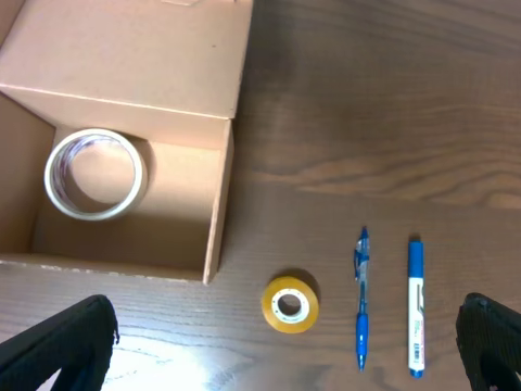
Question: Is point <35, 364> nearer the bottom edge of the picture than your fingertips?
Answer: Yes.

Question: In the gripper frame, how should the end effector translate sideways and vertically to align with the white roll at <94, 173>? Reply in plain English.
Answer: It's 19.6 centimeters to the left and 6.0 centimeters down in the gripper's frame.

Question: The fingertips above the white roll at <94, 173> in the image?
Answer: No.

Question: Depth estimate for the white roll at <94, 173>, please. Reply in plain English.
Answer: Somewhere near 36.2 centimeters.

